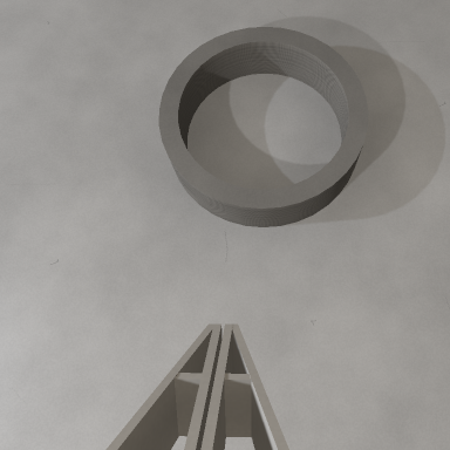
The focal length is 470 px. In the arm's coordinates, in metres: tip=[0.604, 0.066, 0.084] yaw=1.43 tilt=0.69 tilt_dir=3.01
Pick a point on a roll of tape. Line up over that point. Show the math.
Roll of tape: pixel (252, 60)
Where the gripper would land if it went straight down: (247, 366)
Error right in the picture: about -0.001 m
Error up in the picture: about 0.146 m
Picture right, in the arm's axes = (cos(yaw), sin(yaw)) = (cos(1.43), sin(1.43)) = (0.140, 0.990)
Picture up, in the arm's axes = (-sin(yaw), cos(yaw)) = (-0.990, 0.140)
Move = error right * picture right + error up * picture up = -0.001 * (0.140, 0.990) + 0.146 * (-0.990, 0.140) = (-0.145, 0.019) m
Goal = tip + move = (0.604, 0.066) + (-0.145, 0.019) = (0.459, 0.085) m
Distance to move = sqrt((-0.145)^2 + 0.019^2) = 0.146 m
Lined up before the move (within 0.02 m)? 0.146 >= 0.02, so no
